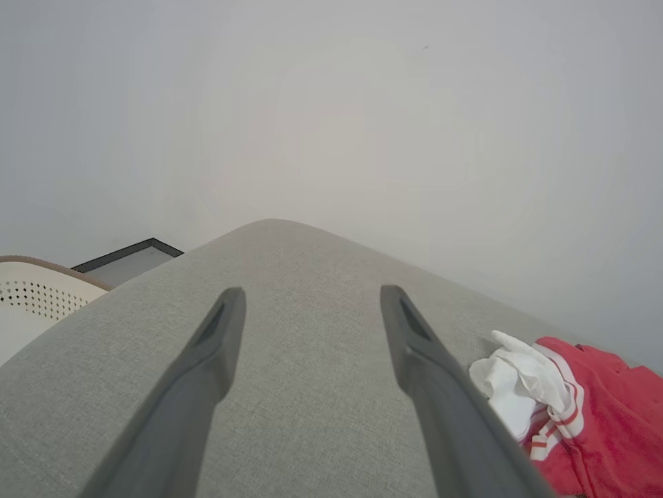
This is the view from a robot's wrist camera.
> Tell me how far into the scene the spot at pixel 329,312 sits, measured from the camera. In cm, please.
approx. 36.6 centimetres
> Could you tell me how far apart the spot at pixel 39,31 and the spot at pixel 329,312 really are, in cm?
approx. 66.2 centimetres
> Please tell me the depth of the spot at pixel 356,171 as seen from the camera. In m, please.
approx. 0.712 metres
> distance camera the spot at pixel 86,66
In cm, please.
approx. 60.8 centimetres
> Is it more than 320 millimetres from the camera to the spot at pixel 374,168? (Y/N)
Y
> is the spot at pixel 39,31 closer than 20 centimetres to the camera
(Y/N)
N
